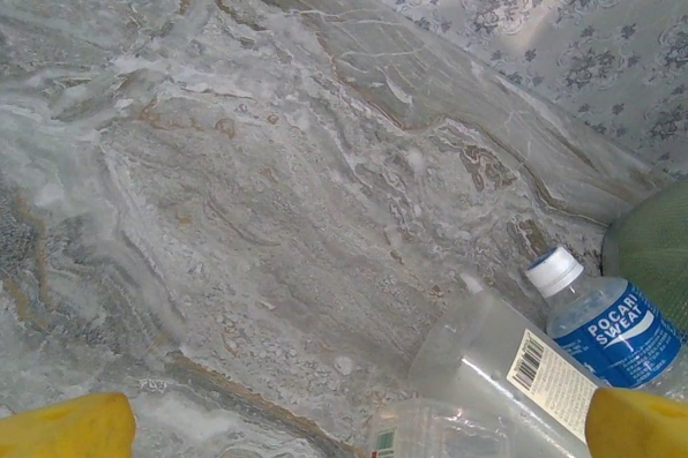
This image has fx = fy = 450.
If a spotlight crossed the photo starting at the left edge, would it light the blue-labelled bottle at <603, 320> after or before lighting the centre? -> After.
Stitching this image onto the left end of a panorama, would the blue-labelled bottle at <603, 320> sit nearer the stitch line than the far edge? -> Yes.
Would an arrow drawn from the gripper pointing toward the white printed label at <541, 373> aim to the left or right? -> Right.
